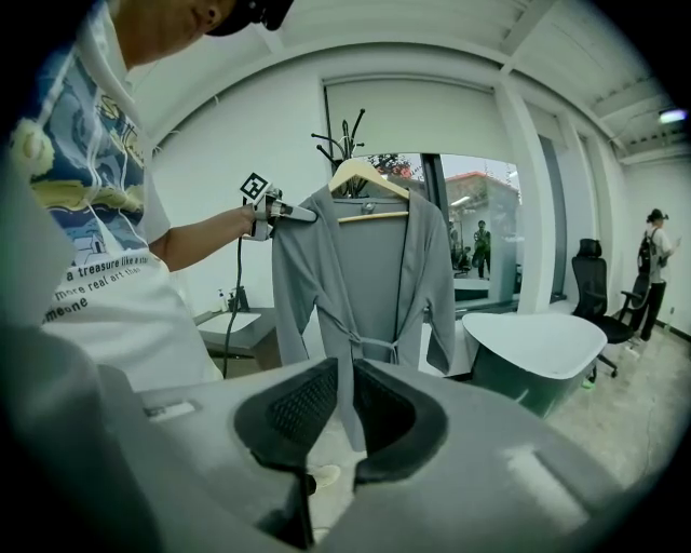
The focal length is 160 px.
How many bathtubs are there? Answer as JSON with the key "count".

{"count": 1}

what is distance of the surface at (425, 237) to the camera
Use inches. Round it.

Approximately 15 inches

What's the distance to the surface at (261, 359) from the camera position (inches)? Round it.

Approximately 26 inches

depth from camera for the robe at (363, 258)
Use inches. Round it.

Approximately 16 inches

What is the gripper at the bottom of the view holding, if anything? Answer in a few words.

Nothing

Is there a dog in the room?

No, there is no dog in view.

